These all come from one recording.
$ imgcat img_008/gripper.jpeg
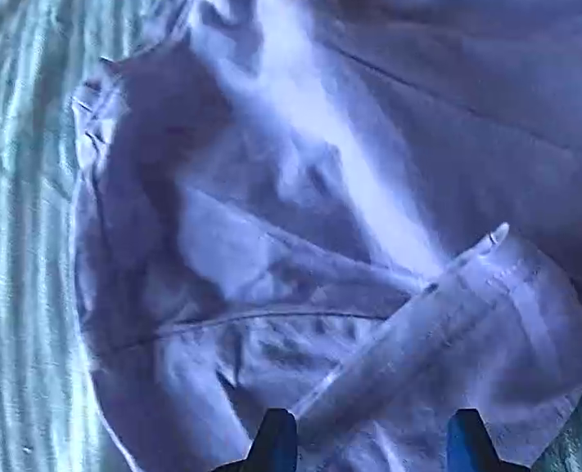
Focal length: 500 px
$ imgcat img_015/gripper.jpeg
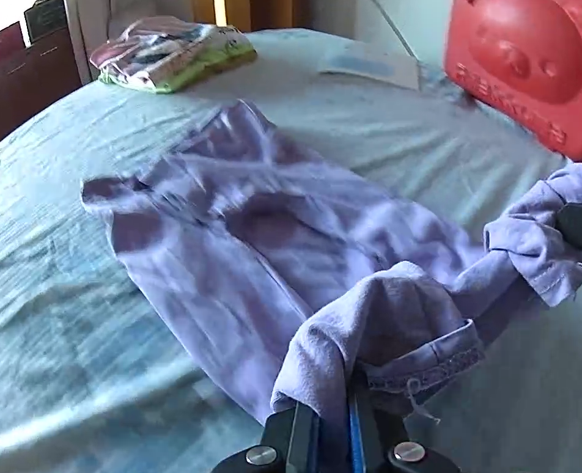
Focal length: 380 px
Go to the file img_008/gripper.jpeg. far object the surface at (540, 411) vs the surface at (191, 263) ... surface at (191, 263)
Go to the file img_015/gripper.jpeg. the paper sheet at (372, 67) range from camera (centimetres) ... 57.2
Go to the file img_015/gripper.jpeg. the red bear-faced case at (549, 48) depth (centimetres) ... 32.7
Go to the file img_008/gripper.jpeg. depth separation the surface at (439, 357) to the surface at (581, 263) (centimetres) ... 2.3
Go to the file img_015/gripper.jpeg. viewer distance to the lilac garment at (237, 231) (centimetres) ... 29.5
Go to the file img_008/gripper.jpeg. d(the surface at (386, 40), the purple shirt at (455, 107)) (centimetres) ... 3.7
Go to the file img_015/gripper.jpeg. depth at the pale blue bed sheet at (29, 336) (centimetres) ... 24.3
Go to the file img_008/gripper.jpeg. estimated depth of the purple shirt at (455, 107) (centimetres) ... 16.7
